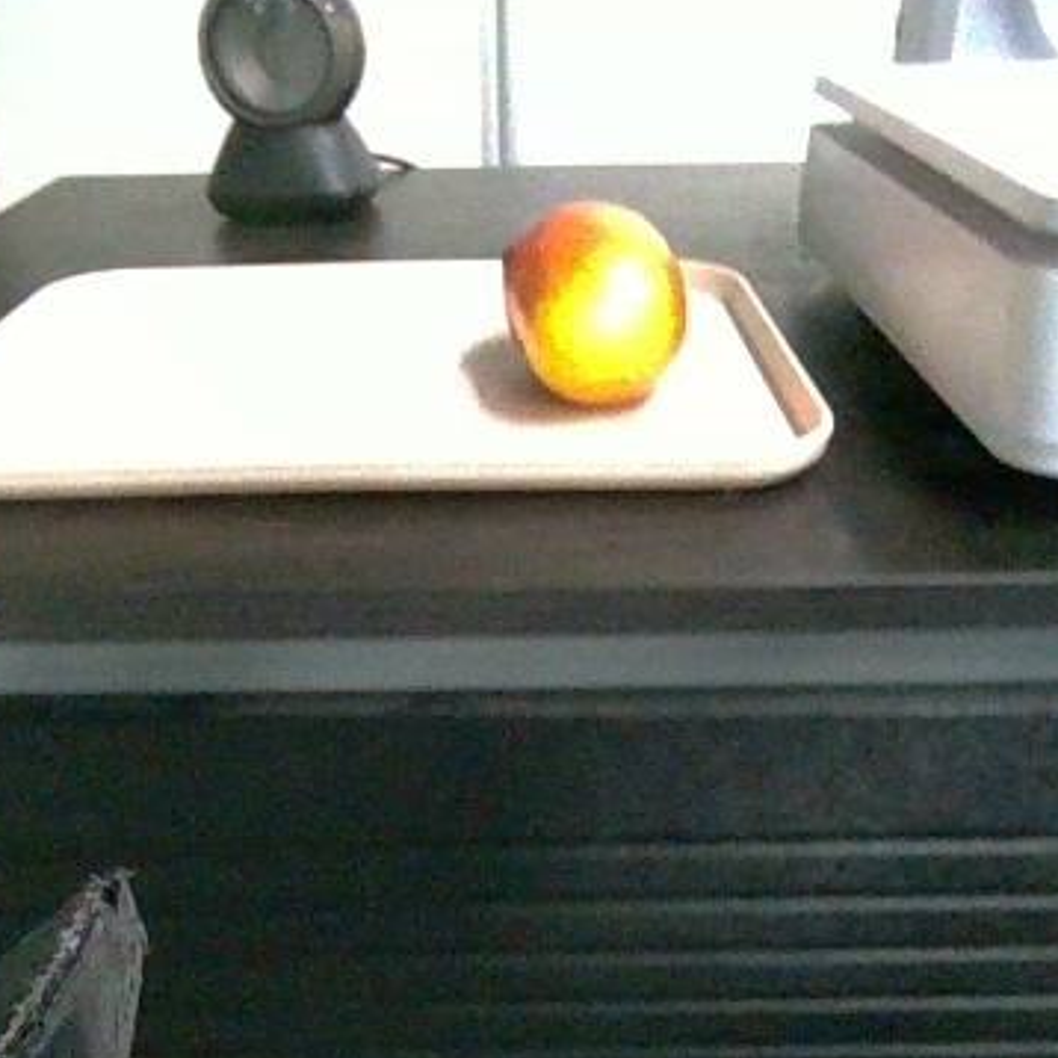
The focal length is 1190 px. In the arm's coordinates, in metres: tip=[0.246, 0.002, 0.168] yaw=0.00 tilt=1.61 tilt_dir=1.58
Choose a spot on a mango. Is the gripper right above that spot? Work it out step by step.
Mango: at (595, 302)
Spot straight below the gripper: below the picture
Error right in the picture ≈ 0.019 m
Error up in the picture ≈ 0.307 m
Picture right, in the arm's axes = (cos(yaw), sin(yaw)) = (cos(0.00), sin(0.00)) = (1.000, 0.000)
Picture up, in the arm's axes = (-sin(yaw), cos(yaw)) = (0.000, 1.000)
Move = error right · picture right + error up · picture up = 0.019 · (1.000, 0.000) + 0.307 · (0.000, 1.000) = (0.019, 0.307) m
Target = tip + move = (0.246, 0.002) + (0.019, 0.307) = (0.265, 0.309) m
Distance to move = √(0.019² + 0.307²) = 0.308 m
Lined up (within 0.02 m)? 0.308 ≥ 0.02, so no
